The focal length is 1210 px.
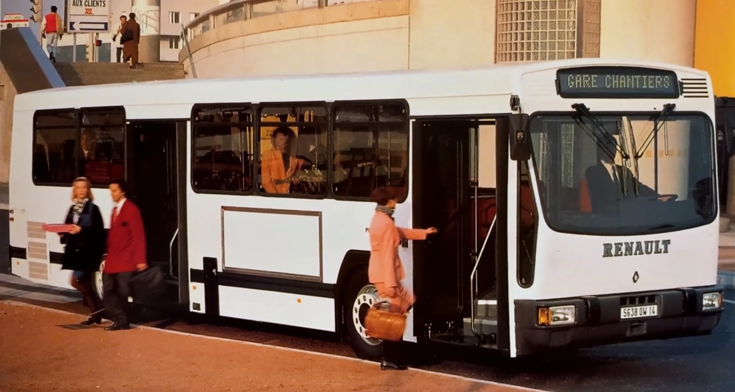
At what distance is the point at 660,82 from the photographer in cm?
1048

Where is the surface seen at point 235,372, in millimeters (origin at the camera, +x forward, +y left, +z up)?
(10227, 1115, -1498)

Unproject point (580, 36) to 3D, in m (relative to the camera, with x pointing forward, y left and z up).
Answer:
(23.19, -4.10, 3.06)

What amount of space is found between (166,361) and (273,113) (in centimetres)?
282

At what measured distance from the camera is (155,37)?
4525cm

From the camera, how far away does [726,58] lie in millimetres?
26562

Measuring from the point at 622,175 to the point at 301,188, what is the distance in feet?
10.8

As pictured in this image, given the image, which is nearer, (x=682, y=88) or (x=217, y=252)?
(x=682, y=88)

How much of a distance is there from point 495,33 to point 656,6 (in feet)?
10.7

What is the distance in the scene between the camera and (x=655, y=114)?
10344 millimetres

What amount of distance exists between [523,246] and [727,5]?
1833 cm

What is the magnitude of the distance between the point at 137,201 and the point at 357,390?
546cm

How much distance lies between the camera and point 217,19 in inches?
1364

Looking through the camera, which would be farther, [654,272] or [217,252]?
[217,252]

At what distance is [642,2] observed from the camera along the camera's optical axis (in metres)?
23.9

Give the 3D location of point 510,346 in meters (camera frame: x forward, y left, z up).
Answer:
(9.87, -1.17, -1.23)

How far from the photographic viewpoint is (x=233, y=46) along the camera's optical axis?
32156mm

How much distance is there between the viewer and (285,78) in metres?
12.1

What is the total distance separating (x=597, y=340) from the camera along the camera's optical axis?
9836 mm

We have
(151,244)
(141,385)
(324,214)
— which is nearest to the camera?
(141,385)

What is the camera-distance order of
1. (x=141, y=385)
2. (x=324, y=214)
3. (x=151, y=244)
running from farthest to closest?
1. (x=151, y=244)
2. (x=324, y=214)
3. (x=141, y=385)

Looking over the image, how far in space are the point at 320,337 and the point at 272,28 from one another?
1799cm
